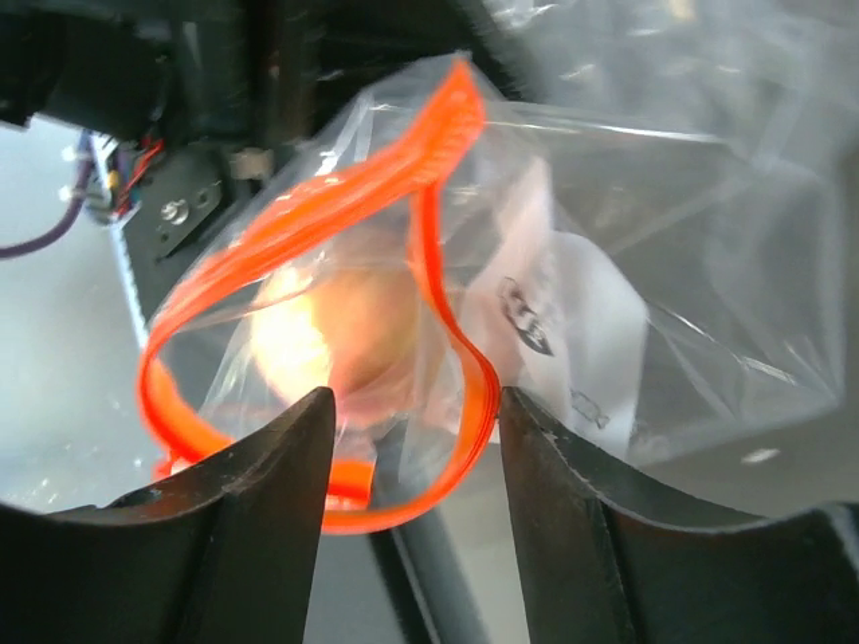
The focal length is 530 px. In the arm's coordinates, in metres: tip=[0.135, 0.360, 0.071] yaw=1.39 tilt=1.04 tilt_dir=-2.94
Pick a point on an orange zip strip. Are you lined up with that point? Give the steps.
Orange zip strip: pixel (412, 167)
Where the gripper would land if it went straight down: (431, 395)
Offset right in the picture ~ 0.018 m (as if seen from straight overhead; perspective puts the point's pixel left of the landing spot)
Offset up in the picture ~ 0.054 m
Picture right, in the arm's axes = (cos(yaw), sin(yaw)) = (cos(1.39), sin(1.39)) = (0.180, 0.984)
Picture up, in the arm's axes = (-sin(yaw), cos(yaw)) = (-0.984, 0.180)
Move = offset right * picture right + offset up * picture up = 0.018 * (0.180, 0.984) + 0.054 * (-0.984, 0.180) = (-0.050, 0.027) m
New position = tip + move = (0.135, 0.360) + (-0.050, 0.027) = (0.085, 0.387) m
Length of the move = sqrt((-0.050)**2 + 0.027**2) = 0.057 m
Lined up (within 0.02 m)? 0.057 >= 0.02, so no
